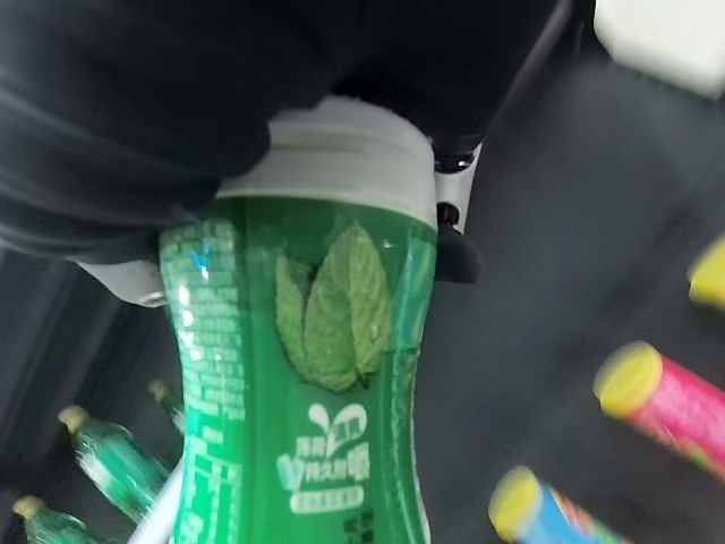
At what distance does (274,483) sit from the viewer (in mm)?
66

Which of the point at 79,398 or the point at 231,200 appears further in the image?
the point at 79,398

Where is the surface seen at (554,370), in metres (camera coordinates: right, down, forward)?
(0.292, 0.113, 0.502)

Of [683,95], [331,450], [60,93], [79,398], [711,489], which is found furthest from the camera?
[79,398]

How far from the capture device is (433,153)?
0.079 metres

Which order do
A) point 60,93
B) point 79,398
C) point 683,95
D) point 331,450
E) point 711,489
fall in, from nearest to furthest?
point 60,93 → point 331,450 → point 711,489 → point 683,95 → point 79,398

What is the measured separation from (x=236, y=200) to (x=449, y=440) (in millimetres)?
567

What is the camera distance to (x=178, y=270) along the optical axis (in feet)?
0.232

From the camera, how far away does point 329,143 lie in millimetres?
67

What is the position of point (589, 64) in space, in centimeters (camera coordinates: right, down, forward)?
(34.5, -31.9, 50.5)

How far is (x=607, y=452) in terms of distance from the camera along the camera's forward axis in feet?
1.557

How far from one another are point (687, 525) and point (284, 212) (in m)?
0.589

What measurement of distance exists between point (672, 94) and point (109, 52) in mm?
675

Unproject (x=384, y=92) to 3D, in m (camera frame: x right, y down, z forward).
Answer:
(0.007, -0.036, 0.065)

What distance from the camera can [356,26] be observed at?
0.051 metres

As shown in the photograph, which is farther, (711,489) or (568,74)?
(568,74)

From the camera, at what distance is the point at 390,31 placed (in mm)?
54

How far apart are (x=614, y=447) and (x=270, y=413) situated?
0.579 meters

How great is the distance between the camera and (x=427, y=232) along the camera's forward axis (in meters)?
0.076

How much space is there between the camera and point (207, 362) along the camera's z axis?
7.0cm

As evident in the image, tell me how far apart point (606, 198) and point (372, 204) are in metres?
0.563

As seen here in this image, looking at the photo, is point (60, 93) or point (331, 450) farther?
point (331, 450)

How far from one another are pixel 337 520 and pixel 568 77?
65.0 cm
